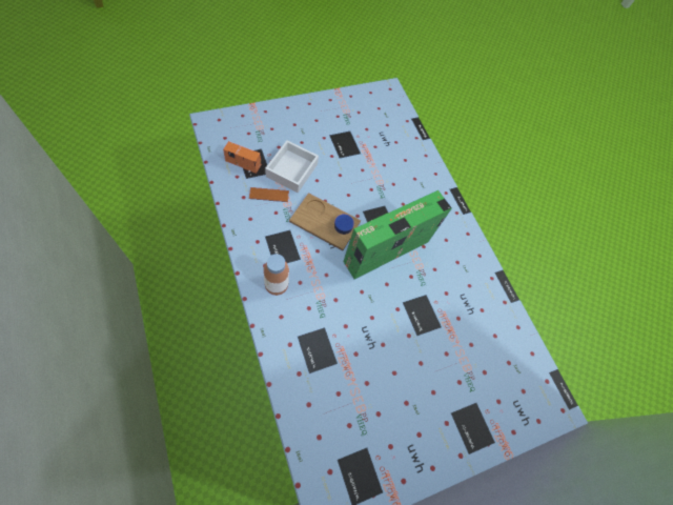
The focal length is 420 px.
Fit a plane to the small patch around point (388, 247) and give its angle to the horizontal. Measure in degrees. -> 90 deg
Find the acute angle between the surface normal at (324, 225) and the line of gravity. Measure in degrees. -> 0 deg
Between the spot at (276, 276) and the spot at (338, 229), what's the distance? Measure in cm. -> 18.3 centimeters
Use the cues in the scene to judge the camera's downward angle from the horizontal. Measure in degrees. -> 63 deg
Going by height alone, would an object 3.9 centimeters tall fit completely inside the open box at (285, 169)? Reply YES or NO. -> NO
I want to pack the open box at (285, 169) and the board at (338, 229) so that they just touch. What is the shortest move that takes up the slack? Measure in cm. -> 2.0 centimeters
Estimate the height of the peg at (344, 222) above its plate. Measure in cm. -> 1.5 centimeters
